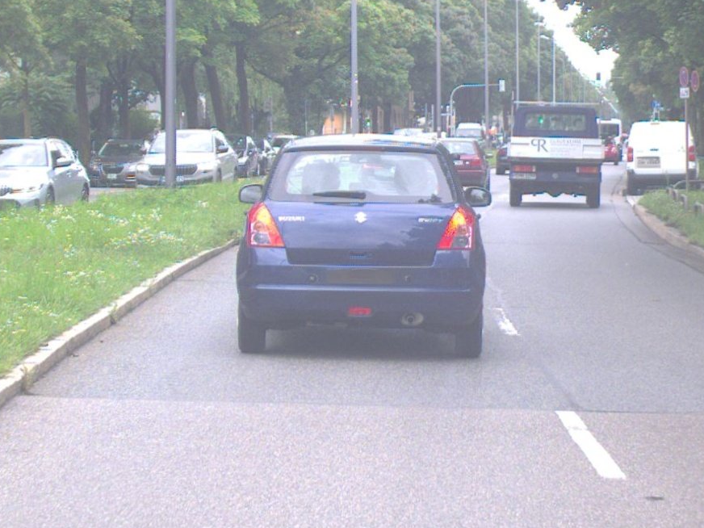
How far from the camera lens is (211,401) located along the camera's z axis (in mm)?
16191

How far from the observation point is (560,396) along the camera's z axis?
16954mm

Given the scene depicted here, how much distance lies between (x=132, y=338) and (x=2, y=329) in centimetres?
325

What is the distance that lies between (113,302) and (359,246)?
441 cm

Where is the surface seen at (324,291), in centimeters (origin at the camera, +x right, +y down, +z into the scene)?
(-18, 18, 1774)

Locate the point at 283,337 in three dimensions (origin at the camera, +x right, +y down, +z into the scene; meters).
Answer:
(-0.44, 0.47, 17.88)

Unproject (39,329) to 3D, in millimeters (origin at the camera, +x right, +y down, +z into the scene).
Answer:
(-1982, 415, 17645)

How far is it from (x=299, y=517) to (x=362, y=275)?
6402 mm

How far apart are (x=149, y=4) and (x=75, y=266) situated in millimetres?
54162

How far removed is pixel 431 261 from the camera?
17694 millimetres

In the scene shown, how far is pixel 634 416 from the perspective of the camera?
16052mm

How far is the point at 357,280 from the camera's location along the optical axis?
58.1 feet

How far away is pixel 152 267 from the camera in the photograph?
25779mm

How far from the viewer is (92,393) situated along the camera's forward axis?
1660 centimetres

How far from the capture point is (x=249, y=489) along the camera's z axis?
12.3 m

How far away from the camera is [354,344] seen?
1829 cm
